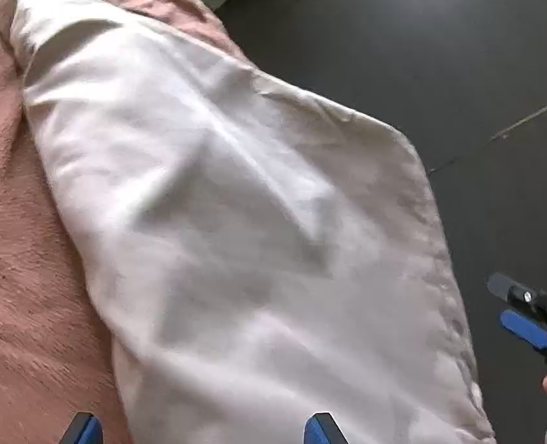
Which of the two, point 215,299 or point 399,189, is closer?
point 215,299

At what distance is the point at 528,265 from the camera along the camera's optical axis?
888mm

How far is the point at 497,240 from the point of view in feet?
3.082

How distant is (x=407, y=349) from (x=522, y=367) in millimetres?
943

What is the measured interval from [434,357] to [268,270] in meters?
0.183

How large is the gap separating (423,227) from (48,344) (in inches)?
11.35

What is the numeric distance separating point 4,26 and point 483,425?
465 millimetres

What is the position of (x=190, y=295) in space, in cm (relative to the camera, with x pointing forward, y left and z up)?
(12.6, 2.7, -2.4)

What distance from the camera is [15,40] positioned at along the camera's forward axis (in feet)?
0.531

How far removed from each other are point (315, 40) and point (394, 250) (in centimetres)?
107.5

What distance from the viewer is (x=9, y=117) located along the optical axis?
0.507 ft

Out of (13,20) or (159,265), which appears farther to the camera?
(13,20)

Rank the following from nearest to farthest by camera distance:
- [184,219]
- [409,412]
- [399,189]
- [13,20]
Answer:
1. [184,219]
2. [13,20]
3. [409,412]
4. [399,189]

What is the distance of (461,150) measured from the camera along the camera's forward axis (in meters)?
0.978

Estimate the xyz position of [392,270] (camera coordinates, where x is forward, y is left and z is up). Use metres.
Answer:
(0.274, -0.086, -0.032)

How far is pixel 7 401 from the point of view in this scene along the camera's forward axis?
0.327 ft

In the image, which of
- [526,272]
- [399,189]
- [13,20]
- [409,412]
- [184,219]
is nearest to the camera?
[184,219]

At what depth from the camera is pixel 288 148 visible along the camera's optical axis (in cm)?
24.3

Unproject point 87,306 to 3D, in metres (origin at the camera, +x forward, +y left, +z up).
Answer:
(0.141, 0.073, -0.032)

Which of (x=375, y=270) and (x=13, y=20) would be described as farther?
(x=375, y=270)

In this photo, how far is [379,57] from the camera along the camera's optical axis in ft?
3.525

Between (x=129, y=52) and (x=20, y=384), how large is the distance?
153 millimetres

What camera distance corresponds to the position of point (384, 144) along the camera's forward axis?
0.301 meters
